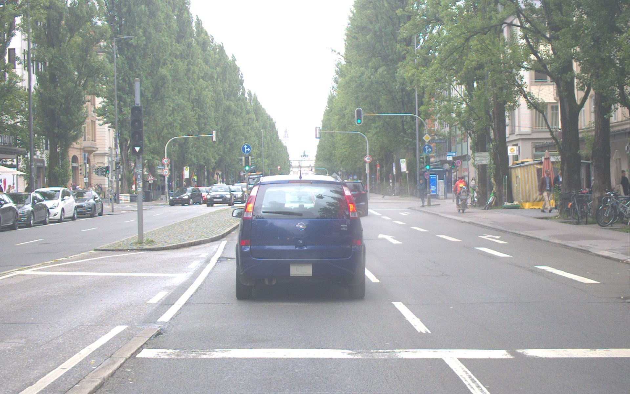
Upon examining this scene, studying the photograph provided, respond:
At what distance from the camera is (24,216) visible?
140 ft

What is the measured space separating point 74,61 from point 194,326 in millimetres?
63015

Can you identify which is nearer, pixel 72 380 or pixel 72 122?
pixel 72 380

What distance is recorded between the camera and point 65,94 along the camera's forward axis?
7214 cm

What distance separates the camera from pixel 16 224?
137ft

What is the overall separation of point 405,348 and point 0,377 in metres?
3.66

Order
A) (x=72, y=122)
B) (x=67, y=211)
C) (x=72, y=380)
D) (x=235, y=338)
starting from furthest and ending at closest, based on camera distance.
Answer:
(x=72, y=122), (x=67, y=211), (x=235, y=338), (x=72, y=380)

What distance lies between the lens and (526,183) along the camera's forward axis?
183ft

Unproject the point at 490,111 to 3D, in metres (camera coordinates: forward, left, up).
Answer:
(57.03, -9.01, 4.10)

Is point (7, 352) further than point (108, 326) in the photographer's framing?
No

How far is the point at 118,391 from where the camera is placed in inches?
322

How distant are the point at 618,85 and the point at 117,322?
23.8 metres

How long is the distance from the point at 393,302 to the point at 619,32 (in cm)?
2045

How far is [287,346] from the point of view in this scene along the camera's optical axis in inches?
408

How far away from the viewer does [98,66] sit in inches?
2893

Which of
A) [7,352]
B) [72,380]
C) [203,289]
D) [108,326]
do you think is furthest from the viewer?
[203,289]

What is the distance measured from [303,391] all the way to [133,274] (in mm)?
10399

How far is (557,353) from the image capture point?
32.6ft

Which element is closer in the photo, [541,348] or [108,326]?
[541,348]

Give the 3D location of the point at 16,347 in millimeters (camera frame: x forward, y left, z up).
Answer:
(10099, 2661, -1380)

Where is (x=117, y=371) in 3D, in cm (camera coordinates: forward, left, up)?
(888, 154, -140)

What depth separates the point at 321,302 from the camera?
46.2ft

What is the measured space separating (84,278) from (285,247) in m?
5.01
